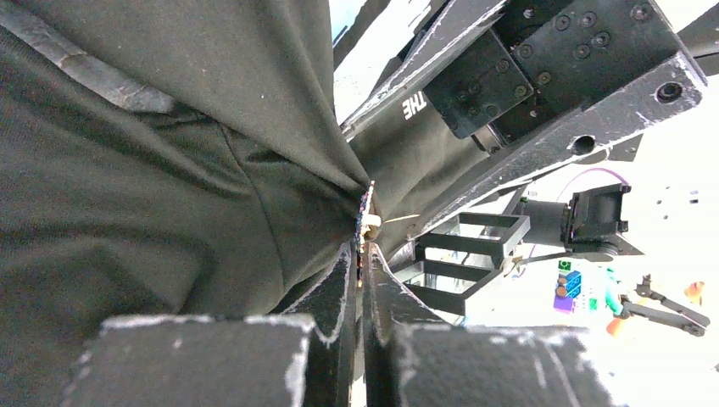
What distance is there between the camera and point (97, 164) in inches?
4.73

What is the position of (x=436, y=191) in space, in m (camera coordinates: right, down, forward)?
(0.058, -0.011, 0.303)

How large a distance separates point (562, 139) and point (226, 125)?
0.137 m

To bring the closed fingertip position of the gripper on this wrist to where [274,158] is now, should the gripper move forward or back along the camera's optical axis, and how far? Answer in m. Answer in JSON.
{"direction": "forward", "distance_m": 0.024}

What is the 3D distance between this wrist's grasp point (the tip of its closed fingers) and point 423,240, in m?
0.155

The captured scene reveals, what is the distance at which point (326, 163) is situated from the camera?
0.171 metres

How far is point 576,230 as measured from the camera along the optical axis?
17.90 inches

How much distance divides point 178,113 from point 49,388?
0.100 m

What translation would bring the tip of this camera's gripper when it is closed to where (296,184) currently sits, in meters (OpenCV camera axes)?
(-0.032, -0.029, 0.031)

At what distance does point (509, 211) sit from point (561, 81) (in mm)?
347

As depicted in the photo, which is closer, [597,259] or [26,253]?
[26,253]

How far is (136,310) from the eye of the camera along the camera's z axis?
0.130 m

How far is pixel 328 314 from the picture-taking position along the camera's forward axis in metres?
0.079

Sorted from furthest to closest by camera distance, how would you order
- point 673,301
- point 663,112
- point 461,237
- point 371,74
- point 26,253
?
point 673,301, point 461,237, point 371,74, point 663,112, point 26,253

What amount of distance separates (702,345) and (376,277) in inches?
63.11

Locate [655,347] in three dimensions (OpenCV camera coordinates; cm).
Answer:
(102.0, 50.1, 127.5)

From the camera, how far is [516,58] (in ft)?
0.563

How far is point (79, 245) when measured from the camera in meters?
0.116

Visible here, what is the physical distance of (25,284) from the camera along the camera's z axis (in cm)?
10.7

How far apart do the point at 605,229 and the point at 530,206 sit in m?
0.102

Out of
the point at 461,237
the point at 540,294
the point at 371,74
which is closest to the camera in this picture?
the point at 371,74

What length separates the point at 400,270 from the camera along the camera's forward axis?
0.272 m

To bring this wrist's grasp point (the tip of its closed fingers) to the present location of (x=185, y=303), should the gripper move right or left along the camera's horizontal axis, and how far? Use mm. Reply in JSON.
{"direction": "left", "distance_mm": 70}

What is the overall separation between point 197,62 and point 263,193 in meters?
0.061

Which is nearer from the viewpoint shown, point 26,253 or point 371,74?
point 26,253

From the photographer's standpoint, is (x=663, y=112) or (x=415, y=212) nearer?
(x=663, y=112)

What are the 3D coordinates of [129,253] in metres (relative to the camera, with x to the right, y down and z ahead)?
(-0.083, 0.017, 0.127)
